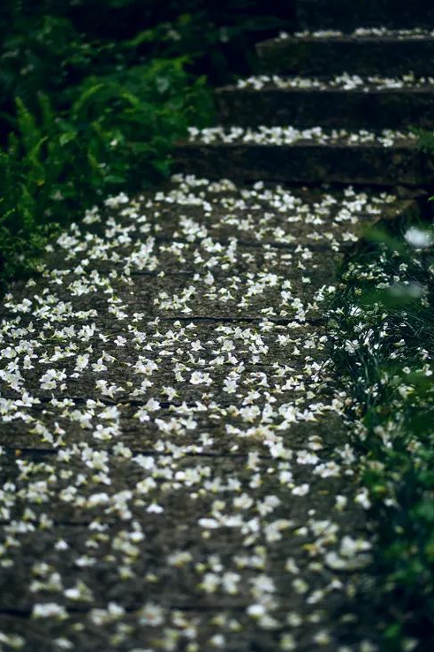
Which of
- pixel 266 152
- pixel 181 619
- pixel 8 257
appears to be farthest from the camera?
pixel 266 152

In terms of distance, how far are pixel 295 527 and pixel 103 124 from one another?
307cm

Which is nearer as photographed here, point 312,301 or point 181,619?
point 181,619

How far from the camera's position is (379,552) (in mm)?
2162

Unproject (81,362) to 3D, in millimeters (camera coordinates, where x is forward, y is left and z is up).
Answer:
(3192, 501, -136)

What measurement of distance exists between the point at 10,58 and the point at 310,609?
13.1ft

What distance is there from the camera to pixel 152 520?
2.40 metres

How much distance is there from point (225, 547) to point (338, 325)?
128cm

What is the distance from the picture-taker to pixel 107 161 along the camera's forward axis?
4.58m

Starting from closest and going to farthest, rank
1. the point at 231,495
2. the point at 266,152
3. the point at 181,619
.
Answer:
1. the point at 181,619
2. the point at 231,495
3. the point at 266,152

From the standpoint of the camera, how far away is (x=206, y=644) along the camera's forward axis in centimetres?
202

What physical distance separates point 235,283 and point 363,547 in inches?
66.6

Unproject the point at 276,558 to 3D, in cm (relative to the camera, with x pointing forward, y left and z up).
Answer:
(225, -15, -61)

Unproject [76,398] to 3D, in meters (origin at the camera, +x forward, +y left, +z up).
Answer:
(2.99, 0.49, -0.25)

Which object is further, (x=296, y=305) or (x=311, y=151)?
(x=311, y=151)

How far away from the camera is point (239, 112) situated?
4980 millimetres

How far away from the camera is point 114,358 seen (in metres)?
3.23

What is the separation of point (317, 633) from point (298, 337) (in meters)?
1.46

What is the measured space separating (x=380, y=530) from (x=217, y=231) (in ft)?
7.12

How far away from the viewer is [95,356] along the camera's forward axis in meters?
3.24

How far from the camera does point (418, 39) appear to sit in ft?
16.0

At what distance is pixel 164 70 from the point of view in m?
5.08

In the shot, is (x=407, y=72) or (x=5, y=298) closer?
(x=5, y=298)
